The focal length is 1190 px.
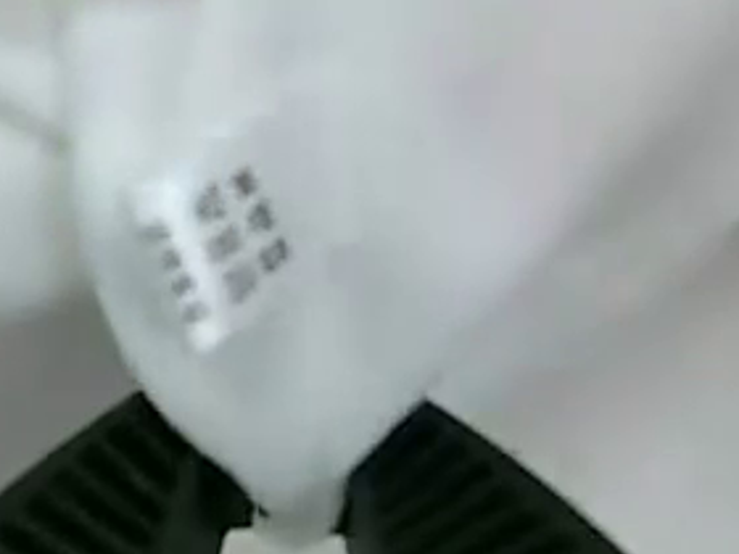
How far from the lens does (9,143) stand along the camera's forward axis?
0.152 meters

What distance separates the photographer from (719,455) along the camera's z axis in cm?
15.4

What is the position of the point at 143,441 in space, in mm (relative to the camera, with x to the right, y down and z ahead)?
(-21, 15, 113)

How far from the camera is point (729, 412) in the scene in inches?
5.98

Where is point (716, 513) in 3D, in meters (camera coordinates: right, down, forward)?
(0.044, 0.030, 0.156)

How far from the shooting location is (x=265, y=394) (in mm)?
123

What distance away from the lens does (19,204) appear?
6.04 inches

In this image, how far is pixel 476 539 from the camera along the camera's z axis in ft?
0.333

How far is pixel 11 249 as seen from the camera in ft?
0.508

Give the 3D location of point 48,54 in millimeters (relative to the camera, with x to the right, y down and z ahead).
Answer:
(-40, -28, 146)

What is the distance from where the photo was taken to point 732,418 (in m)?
0.152

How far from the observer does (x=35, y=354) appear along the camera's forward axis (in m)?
0.160
